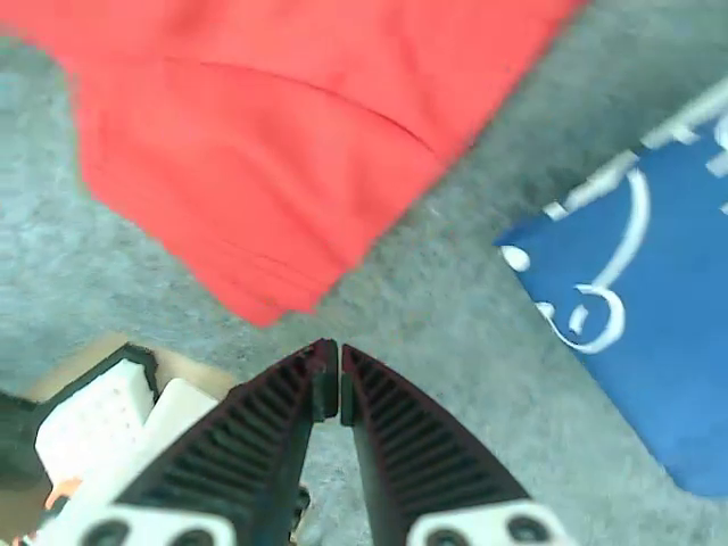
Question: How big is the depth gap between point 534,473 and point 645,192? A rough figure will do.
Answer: 10 centimetres.

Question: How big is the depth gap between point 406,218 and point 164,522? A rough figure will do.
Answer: 14 centimetres.

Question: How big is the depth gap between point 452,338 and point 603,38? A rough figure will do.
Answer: 5 centimetres.

